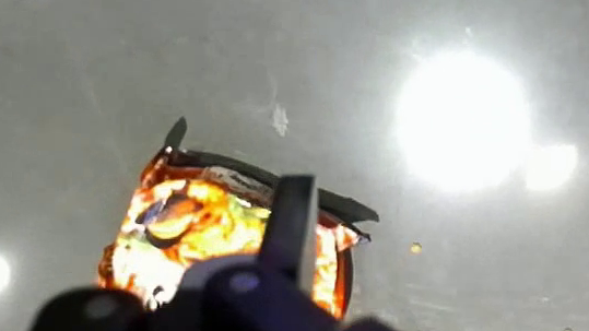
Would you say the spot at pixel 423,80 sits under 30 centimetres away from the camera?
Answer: No.
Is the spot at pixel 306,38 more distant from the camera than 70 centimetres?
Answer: No.
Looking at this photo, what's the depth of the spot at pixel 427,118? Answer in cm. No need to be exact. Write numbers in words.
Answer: Forty-nine centimetres.
